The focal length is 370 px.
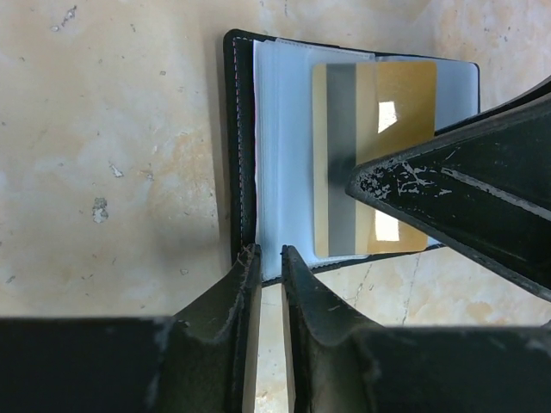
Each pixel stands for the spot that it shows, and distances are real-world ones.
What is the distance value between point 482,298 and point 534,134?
0.166 meters

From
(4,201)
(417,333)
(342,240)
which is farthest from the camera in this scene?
(342,240)

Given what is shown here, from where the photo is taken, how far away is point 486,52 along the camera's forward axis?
22.8cm

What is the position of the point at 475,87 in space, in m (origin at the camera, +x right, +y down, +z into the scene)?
(0.112, -0.067, 0.208)

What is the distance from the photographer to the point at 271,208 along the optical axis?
0.511 feet

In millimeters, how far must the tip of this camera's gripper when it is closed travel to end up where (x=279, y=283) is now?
25

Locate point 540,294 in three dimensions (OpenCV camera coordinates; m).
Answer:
(0.083, 0.028, 0.117)

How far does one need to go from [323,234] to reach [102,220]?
91mm

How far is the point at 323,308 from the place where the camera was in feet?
0.277

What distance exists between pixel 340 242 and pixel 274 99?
0.070m

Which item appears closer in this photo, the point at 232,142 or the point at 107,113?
the point at 107,113

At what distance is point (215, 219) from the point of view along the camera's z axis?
5.97 inches

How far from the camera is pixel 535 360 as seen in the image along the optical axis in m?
0.031

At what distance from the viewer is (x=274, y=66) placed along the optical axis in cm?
14.8

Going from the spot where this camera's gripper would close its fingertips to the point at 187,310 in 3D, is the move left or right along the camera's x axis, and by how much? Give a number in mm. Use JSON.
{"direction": "left", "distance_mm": 18}

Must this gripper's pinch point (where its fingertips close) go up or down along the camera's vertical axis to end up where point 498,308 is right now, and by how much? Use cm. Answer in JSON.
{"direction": "down", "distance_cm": 5.2}

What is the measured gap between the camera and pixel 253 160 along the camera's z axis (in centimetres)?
15.0

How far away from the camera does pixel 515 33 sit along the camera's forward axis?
241mm

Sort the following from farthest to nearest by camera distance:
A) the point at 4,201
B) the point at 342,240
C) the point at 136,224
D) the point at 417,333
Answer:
the point at 342,240 → the point at 136,224 → the point at 4,201 → the point at 417,333

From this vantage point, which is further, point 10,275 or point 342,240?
point 342,240

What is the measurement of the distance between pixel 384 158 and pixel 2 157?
130 mm

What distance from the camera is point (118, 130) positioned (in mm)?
131

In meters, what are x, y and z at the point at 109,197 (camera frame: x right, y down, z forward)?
(-0.059, -0.003, 0.132)

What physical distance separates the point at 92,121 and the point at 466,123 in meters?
0.148

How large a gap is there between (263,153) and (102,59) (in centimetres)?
6.7

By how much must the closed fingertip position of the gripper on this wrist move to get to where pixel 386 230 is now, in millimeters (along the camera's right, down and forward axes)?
(54, -8, 25)

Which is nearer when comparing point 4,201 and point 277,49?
point 4,201
